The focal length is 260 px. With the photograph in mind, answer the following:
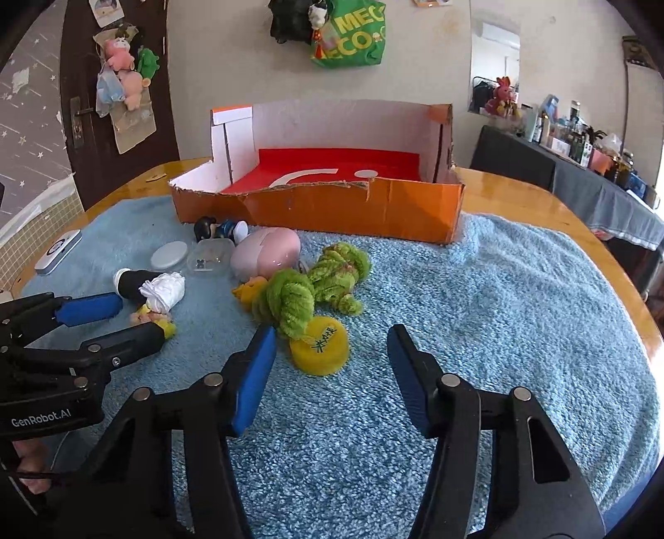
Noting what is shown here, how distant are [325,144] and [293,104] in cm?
8.2

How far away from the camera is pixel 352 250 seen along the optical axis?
0.511 ft

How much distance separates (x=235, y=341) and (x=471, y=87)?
145.1 cm

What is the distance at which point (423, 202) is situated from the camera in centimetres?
17.6

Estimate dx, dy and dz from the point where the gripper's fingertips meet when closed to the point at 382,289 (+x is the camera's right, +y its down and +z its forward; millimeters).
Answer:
(33, -21, 33)

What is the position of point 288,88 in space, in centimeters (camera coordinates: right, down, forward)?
(-21.8, -93.0, 110.7)

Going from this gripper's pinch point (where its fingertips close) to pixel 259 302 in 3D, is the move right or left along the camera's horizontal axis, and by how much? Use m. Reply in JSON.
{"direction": "left", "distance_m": 0.040}

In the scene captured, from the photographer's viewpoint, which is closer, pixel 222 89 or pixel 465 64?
pixel 465 64

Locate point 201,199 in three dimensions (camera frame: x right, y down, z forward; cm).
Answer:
(-11.9, -6.0, 21.0)

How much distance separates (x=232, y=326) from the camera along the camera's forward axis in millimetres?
142

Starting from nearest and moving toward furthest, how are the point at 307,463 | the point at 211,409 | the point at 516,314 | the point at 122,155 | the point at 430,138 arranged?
the point at 211,409, the point at 307,463, the point at 516,314, the point at 430,138, the point at 122,155

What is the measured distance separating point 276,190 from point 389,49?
1263mm

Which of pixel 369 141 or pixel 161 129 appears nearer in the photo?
pixel 369 141

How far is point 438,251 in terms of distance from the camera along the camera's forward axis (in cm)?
19.2

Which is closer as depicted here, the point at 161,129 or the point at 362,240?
the point at 362,240

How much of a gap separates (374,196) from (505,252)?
0.444 ft

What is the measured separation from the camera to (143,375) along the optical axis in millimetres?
109

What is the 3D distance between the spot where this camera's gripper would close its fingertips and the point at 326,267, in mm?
38

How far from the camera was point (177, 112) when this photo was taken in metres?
1.244

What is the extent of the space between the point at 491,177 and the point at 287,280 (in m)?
0.450

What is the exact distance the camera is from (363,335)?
0.136 meters

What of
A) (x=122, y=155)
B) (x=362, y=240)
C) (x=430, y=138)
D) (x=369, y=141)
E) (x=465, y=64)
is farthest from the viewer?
(x=122, y=155)

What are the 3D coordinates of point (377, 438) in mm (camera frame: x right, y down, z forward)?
(20, 75, 90)

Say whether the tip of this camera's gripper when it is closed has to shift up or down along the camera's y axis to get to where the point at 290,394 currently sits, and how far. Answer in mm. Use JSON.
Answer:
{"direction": "down", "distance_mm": 25}

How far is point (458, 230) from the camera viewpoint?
0.212 metres

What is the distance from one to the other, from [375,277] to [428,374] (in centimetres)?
9.9

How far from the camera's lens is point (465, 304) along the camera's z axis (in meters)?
0.148
